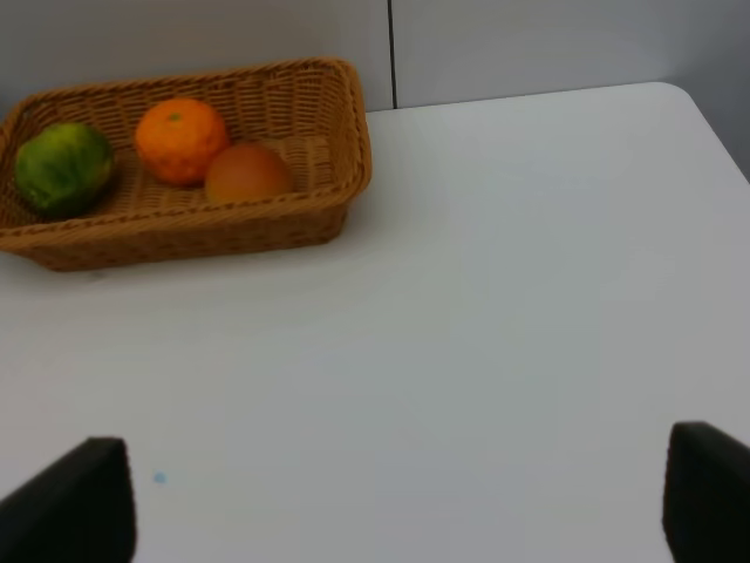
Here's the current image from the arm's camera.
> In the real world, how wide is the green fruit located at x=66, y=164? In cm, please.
7.6 cm.
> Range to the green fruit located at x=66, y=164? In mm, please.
532 mm.
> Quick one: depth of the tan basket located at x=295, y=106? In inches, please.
24.6 in.
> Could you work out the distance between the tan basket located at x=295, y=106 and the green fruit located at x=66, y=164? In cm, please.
19.7 cm.
